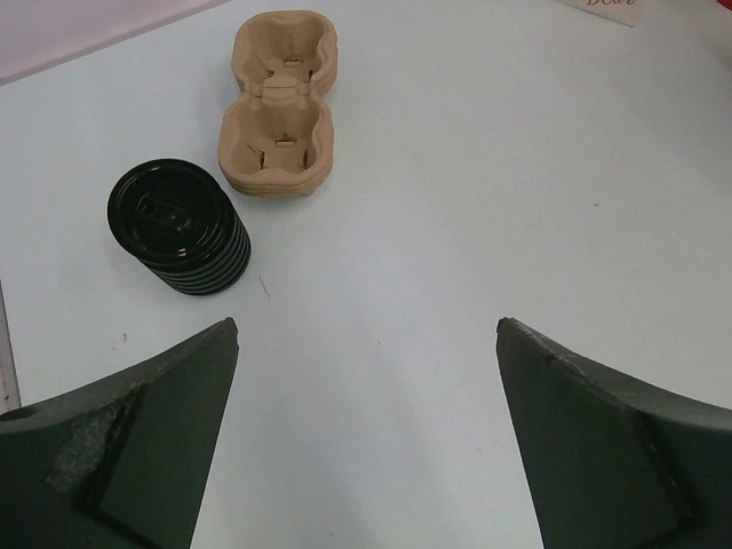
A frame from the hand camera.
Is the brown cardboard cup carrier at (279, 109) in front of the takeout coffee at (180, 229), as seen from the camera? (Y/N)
N

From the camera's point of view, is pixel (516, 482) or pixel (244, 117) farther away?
pixel (244, 117)

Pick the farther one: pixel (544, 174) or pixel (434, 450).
pixel (544, 174)

